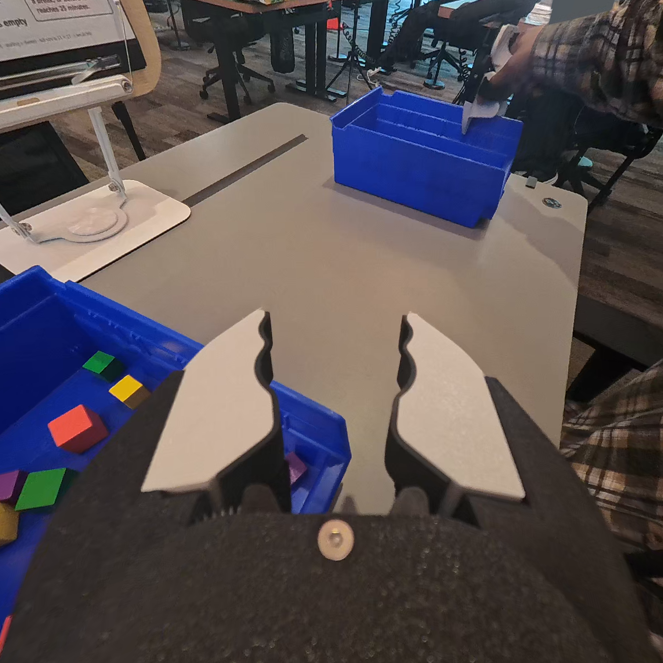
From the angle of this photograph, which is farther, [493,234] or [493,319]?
[493,234]

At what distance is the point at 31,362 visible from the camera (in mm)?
267

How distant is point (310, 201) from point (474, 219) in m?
0.275

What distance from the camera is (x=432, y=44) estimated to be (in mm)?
3845

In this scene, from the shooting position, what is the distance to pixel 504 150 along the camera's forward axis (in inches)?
21.46

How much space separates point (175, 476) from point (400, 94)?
734mm

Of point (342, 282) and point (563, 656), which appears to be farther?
point (342, 282)

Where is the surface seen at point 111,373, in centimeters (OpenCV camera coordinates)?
(-21.4, 4.2, 29.5)

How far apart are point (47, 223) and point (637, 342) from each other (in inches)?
34.12

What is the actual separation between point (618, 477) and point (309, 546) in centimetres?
35.1

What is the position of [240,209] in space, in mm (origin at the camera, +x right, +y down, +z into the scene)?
(-146, -195, 490)

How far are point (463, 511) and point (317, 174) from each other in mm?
615

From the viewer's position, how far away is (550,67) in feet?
1.331

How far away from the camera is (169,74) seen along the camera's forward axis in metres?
3.041

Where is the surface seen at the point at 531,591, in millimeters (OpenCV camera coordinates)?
(30, 39, 43)

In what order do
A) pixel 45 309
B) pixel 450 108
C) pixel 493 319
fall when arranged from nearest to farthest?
pixel 45 309 < pixel 493 319 < pixel 450 108

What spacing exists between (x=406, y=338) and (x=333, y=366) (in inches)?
8.45

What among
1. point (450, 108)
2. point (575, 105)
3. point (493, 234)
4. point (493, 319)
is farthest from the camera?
point (575, 105)

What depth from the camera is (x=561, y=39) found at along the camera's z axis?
1.265ft

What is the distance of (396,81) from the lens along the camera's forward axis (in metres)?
3.366

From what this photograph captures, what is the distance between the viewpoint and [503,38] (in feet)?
1.474

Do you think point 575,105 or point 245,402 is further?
point 575,105

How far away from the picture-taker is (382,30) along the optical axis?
336.6cm
